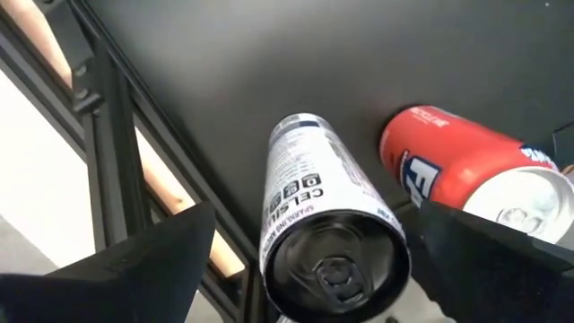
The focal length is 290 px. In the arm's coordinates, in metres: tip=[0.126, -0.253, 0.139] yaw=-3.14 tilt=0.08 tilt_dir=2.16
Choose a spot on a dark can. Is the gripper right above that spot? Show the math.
Dark can: pixel (327, 228)
Where the gripper would land: (316, 215)
Gap right in the picture ≈ 0.002 m
Gap up in the picture ≈ 0.006 m (as if seen from straight overhead; perspective puts the point's pixel below the landing spot)
Picture right, in the arm's axes = (cos(yaw), sin(yaw)) = (cos(-3.14), sin(-3.14)) = (-1.000, -0.002)
Picture up, in the arm's axes = (-sin(yaw), cos(yaw)) = (0.002, -1.000)
Move = gap right × picture right + gap up × picture up = 0.002 × (-1.000, -0.002) + 0.006 × (0.002, -1.000) = (-0.002, -0.006) m
New position = tip + move = (0.126, -0.253) + (-0.002, -0.006) = (0.124, -0.259) m
Length of the move = √((-0.002)² + (-0.006)²) = 0.006 m
Lined up (within 0.02 m)? 0.006 < 0.02, so yes
